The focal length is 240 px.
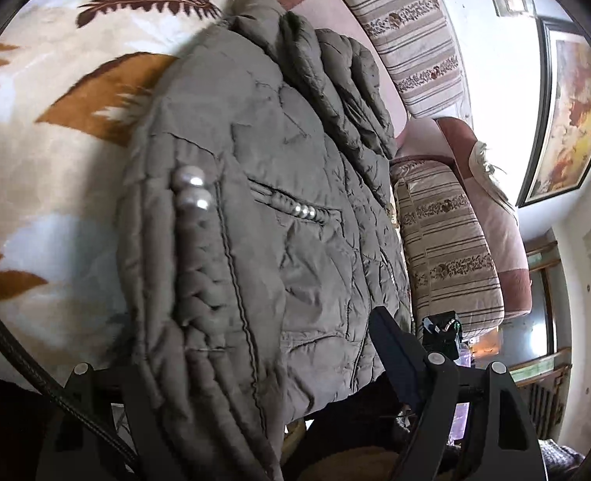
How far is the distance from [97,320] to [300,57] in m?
0.287

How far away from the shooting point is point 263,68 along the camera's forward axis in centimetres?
18.6

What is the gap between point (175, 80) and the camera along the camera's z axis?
9.2 cm

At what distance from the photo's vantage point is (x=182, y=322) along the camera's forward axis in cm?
7.8

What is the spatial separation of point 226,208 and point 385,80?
33.17 inches

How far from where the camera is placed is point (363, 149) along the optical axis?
0.371 metres

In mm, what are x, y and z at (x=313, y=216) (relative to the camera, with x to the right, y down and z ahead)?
(15, -20, 197)

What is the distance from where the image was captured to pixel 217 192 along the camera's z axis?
0.358ft

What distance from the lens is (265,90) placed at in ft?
0.586

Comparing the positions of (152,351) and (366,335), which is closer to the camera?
(152,351)

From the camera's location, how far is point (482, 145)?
0.725 m

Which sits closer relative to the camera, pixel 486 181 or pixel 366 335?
pixel 366 335

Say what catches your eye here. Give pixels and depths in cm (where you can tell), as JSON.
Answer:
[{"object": "striped cushion", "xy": [444, 265], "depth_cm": 72.7}, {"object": "plush blanket", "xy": [40, 179]}]

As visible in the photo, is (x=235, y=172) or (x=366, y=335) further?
(x=366, y=335)

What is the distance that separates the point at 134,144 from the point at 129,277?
54mm

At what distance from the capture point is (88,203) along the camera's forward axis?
0.076 metres

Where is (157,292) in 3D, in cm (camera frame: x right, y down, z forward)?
(-4.9, 1.8, 7.4)
